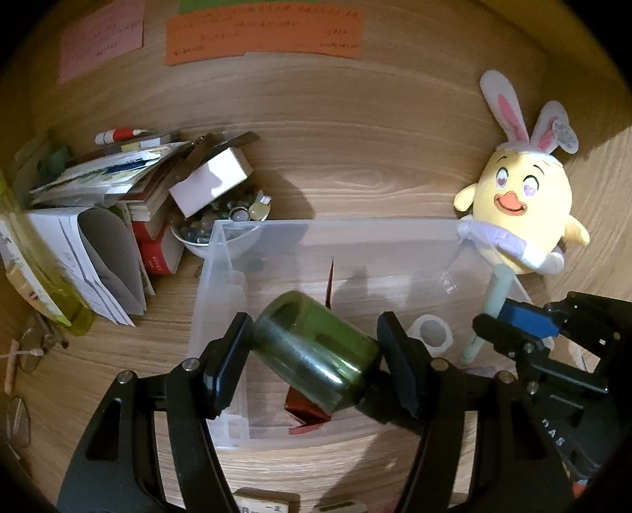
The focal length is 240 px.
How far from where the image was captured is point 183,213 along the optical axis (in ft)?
0.693

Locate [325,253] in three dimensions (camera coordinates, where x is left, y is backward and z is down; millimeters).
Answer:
(-9, -221, -1)

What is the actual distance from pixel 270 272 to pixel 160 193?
13.1 centimetres

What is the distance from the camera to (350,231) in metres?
0.205

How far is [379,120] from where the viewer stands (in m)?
0.246

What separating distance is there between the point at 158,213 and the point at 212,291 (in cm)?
11.3

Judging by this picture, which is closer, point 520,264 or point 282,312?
point 282,312

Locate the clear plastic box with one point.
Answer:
(221, 245)

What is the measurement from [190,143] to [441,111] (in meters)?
0.294

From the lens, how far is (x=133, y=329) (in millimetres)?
183

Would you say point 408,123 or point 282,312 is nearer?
point 282,312

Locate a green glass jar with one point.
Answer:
(316, 351)

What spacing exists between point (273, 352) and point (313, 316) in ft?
0.074

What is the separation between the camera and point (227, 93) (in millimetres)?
203

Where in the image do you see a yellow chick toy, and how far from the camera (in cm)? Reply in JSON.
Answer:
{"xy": [521, 205], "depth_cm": 20.6}

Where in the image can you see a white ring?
(430,334)

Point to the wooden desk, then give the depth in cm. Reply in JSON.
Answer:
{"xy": [355, 150], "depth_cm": 27.0}

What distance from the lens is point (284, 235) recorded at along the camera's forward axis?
0.653 ft

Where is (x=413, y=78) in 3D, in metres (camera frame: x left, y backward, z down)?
(-0.113, -0.209, -0.204)

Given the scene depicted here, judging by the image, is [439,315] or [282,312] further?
[439,315]

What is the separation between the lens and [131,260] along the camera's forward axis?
0.576 feet

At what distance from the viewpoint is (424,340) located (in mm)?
187
